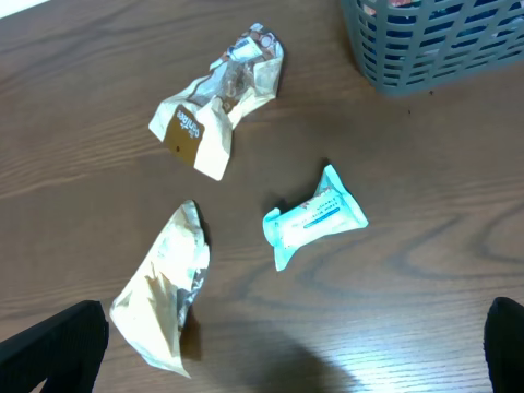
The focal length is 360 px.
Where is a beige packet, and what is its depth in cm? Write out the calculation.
Pixel: (155, 299)
Edge pixels: (146, 362), (171, 217)
Span in pixels = sqrt((171 - 146)**2 + (362 - 217)**2) = 147 px
True span ~ 18.0 cm
Distance = focal length * true span / span in pixels = 360 * 18.0 / 147 = 44.1 cm
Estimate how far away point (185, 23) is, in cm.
56.0
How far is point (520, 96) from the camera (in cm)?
43.7
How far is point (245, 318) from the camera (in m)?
0.45
